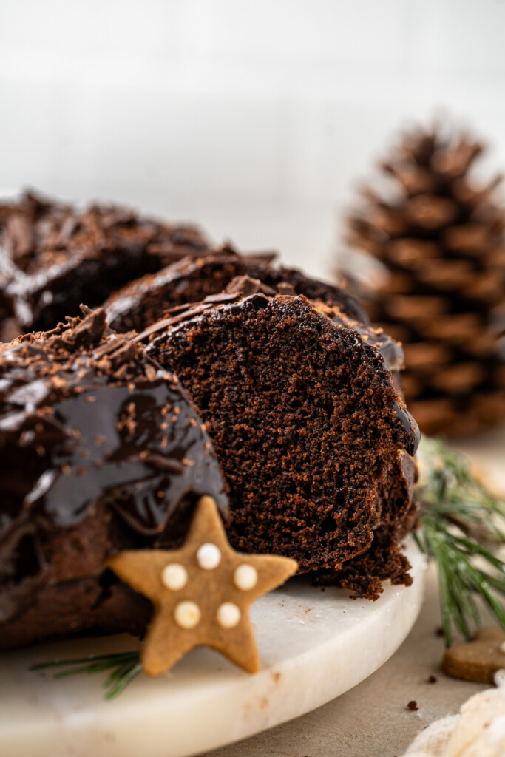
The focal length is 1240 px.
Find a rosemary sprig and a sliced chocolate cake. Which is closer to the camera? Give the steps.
Rosemary sprig: pixel (98, 665), depth ≈ 33.3 cm
Sliced chocolate cake: pixel (300, 428), depth ≈ 38.9 cm
Depths: 33.3 < 38.9
Closer to the camera: rosemary sprig
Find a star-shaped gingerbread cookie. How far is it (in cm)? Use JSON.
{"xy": [201, 593], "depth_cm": 32.9}
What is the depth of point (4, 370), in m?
0.337
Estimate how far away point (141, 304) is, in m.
0.447
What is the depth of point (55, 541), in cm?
31.8
